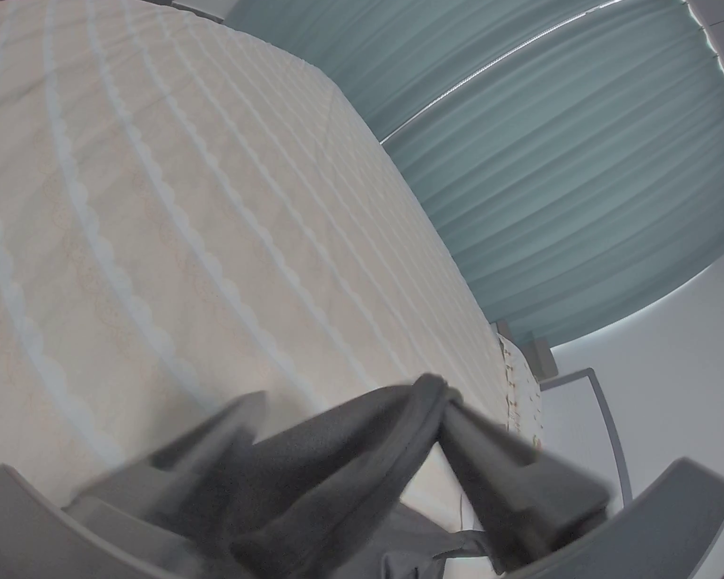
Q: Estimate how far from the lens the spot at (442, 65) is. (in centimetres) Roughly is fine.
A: Around 94 centimetres.
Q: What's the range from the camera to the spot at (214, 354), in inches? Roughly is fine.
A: Estimated at 7 inches.
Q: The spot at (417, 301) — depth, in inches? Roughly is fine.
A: It's about 21 inches away.
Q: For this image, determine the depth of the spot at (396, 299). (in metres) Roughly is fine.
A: About 0.46 metres from the camera.
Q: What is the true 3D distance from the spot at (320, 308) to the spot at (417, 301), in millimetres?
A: 297 millimetres
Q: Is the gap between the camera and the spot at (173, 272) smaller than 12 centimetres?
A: no
